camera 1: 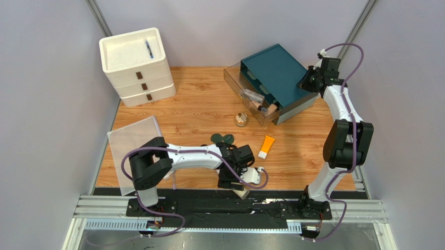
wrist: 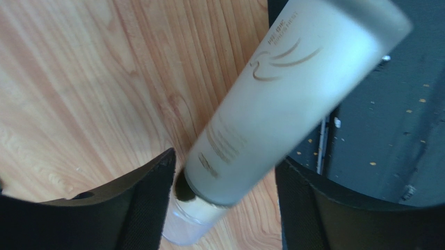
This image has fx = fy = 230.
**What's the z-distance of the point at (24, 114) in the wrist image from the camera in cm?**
13.6cm, roughly.

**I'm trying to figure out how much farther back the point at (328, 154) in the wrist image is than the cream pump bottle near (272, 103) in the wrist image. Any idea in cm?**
Approximately 7.2cm.

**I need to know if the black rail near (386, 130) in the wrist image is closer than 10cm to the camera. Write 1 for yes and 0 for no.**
0

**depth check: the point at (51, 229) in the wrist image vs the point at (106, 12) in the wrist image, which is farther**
The point at (106, 12) in the wrist image is further.

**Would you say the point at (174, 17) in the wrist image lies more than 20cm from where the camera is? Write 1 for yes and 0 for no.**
0

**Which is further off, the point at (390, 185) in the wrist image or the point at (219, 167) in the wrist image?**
The point at (390, 185) in the wrist image is further away.

